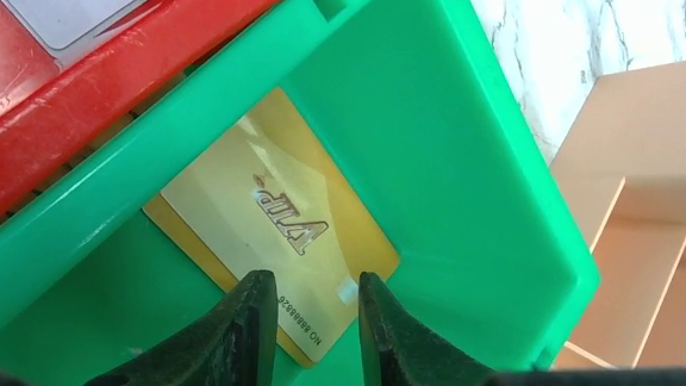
Operator: The green bin at (76,287) is where the gold card has to end up. Which way does it move, left or right?
Robot: Left.
Operator: Which vertical direction in the image is the gold card from the green bin at (76,287)? Answer up or down.
Robot: Up.
